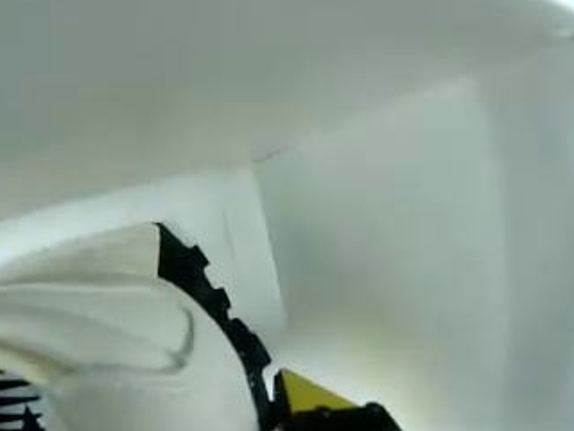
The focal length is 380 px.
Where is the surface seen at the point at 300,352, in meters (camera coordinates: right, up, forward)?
(0.007, -0.062, 0.164)

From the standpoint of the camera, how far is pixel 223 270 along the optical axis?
157mm

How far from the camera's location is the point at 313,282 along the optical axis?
0.139 metres

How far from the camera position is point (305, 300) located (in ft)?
0.482

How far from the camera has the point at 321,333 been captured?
142 mm

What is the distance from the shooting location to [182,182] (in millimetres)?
150

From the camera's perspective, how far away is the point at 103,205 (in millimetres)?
140

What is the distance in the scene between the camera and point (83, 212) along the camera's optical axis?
0.451 feet

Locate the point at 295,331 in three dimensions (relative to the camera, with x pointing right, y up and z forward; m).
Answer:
(0.004, -0.051, 0.164)

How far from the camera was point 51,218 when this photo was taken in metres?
0.134

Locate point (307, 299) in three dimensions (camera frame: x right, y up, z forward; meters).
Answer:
(0.008, -0.032, 0.145)

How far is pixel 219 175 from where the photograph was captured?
156 mm
